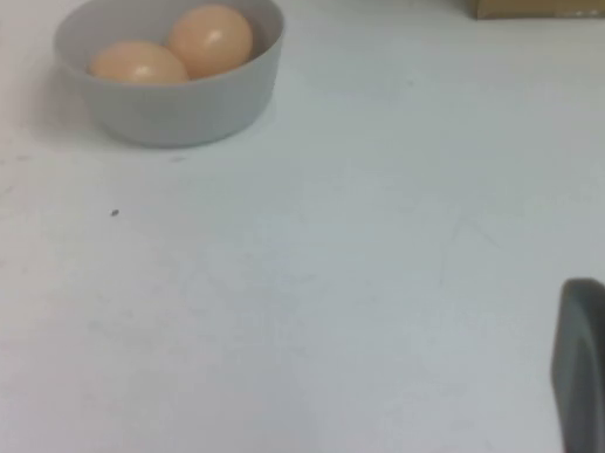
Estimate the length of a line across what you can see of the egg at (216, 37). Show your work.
Actual size ≈ 4.4 cm
Endpoints: (177, 57), (247, 22)
Size in the image = √((247 - 177)² + (57 - 22)²) = 78 px
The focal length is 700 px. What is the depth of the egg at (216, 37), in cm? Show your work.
Distance = focal length · actual size / size in the image = 700 · 4.4 / 78 = 39.5 cm
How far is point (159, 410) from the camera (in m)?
0.254
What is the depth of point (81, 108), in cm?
40.7
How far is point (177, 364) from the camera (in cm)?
26.9
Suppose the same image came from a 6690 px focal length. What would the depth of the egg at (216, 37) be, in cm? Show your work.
Distance = focal length · actual size / size in the image = 6690 · 4.4 / 78 = 377.4 cm
